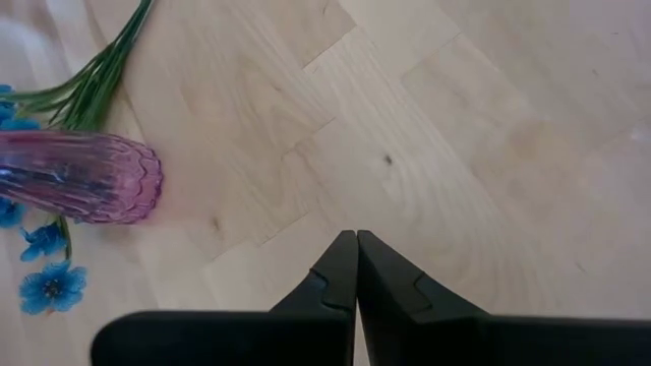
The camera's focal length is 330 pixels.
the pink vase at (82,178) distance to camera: 21.8 cm
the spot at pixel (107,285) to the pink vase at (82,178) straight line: 9.9 cm
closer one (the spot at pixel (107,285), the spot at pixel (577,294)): the spot at pixel (577,294)
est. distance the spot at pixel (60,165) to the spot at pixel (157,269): 9.7 cm
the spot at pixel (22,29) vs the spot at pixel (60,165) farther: the spot at pixel (22,29)
